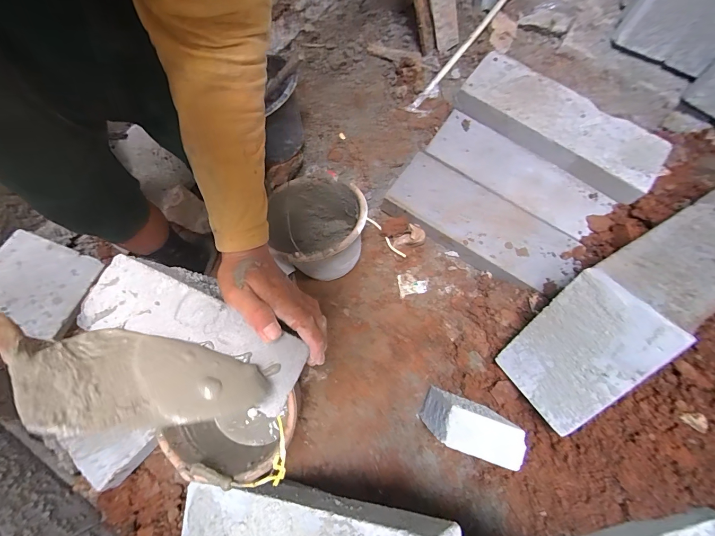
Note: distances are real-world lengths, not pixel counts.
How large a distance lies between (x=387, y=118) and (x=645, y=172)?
0.80m

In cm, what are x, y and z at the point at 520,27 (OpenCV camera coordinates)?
(65.7, -96.9, 138.1)

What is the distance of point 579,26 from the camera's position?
1332 mm

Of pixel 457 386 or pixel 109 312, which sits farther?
pixel 457 386

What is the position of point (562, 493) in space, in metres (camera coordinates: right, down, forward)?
(0.445, 0.490, 0.745)

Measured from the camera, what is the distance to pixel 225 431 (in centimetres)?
76.2

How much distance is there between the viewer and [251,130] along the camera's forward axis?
32.3 cm

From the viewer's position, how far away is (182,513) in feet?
2.47

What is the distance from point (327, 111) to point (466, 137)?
46.5 centimetres

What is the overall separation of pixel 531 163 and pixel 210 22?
1.02m

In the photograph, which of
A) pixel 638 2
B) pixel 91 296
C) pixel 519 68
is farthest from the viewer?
pixel 638 2

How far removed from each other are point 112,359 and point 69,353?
0.091 ft

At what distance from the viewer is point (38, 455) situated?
0.80 m

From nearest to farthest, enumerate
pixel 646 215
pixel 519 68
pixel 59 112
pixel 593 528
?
pixel 59 112
pixel 593 528
pixel 646 215
pixel 519 68

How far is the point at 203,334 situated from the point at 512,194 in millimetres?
977

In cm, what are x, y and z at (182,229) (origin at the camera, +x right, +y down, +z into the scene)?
(-48.3, -10.7, 94.5)

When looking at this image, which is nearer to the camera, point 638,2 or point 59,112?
point 59,112

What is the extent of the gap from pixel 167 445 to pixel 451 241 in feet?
2.64

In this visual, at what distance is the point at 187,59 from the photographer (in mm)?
280

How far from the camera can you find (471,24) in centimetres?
134.7

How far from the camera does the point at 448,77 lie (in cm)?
126.9

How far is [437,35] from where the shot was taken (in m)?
1.23
